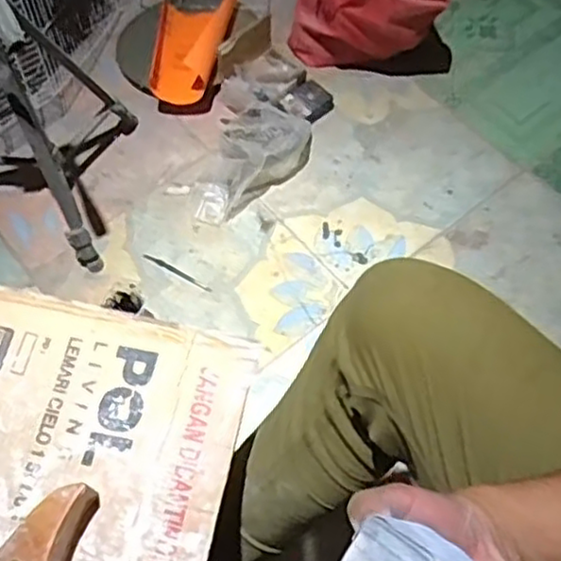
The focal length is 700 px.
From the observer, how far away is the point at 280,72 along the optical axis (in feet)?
4.322

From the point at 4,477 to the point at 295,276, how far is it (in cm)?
66.3

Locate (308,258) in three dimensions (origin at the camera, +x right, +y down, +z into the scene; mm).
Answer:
(47, -37, 1205)

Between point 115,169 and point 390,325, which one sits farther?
point 115,169

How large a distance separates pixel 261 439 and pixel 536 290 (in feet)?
2.195

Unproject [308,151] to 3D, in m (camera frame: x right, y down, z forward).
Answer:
(0.049, -0.232, 1.293)

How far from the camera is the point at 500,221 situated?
120.4cm

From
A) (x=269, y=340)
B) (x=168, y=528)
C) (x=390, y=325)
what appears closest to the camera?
(x=390, y=325)

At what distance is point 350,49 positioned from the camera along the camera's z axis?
4.368ft

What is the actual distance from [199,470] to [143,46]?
1054mm

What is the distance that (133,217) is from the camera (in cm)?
123.1

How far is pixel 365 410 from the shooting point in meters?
0.559

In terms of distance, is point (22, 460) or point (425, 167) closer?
point (22, 460)

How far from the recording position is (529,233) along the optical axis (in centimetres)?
118.7

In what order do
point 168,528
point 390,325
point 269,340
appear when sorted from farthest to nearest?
point 269,340
point 168,528
point 390,325

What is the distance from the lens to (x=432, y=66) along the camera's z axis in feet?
4.416

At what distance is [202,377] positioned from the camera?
0.644m

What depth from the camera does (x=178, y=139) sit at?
1.332 meters

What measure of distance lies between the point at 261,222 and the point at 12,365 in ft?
2.115

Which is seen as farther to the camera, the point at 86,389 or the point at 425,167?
the point at 425,167

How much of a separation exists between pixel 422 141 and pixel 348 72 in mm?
203

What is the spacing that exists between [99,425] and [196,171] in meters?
0.726

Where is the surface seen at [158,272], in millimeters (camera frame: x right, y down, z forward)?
(-208, -13, 1192)
